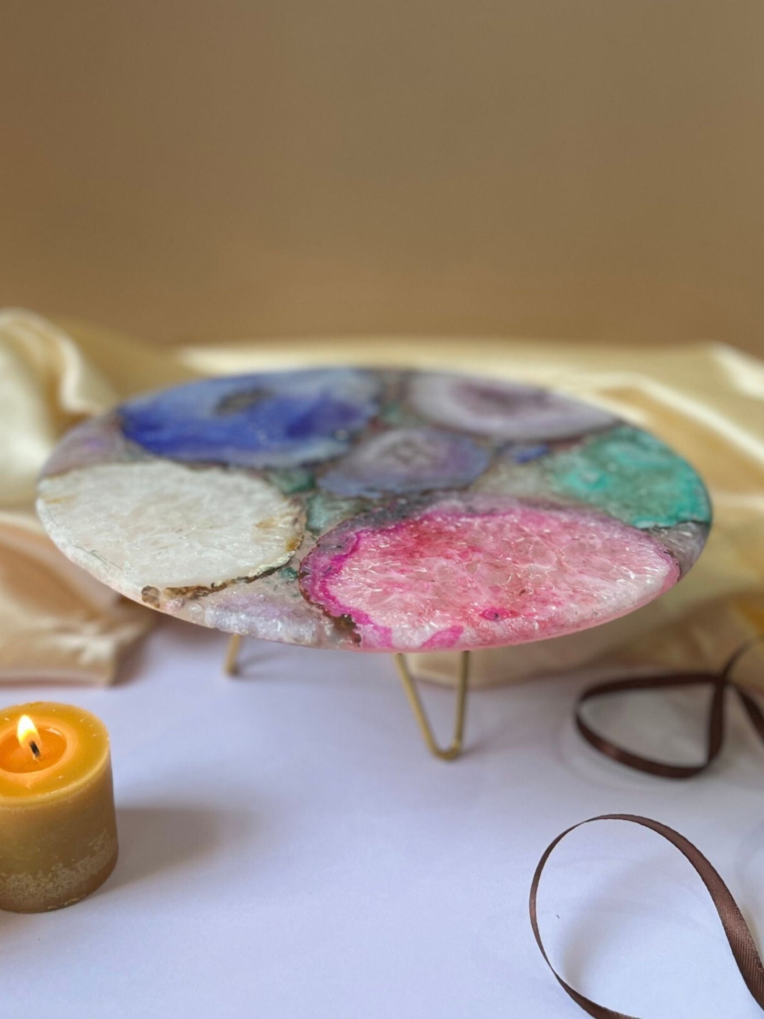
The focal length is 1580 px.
How far would I have to move to get from the purple agate slice @ x=406, y=463 to the blue agate slice @ x=255, y=417 in a straight line? About 3.3 inches apart.
Guess how far the teal agate slice @ x=630, y=478 is from the lens. 25.3 inches.
is the blue agate slice @ x=255, y=417 more distant from the lens than the pink agate slice @ x=481, y=572 yes
Determine whether the round agate cake stand is positioned at a distance of less than 50 inches from the camera. yes
In this picture, how far from the camera is pixel x=89, y=661? About 27.8 inches.
Need the closer of pixel x=690, y=702 and the white agate slice @ x=168, y=526 to the camera. Closer: the white agate slice @ x=168, y=526
How far away does the purple agate slice @ x=406, y=463 sit from the point where this was shot? Around 25.8 inches.
Okay, pixel x=734, y=794 versus pixel x=286, y=44: which one's closer to the camera? Pixel x=734, y=794 is nearer the lens.
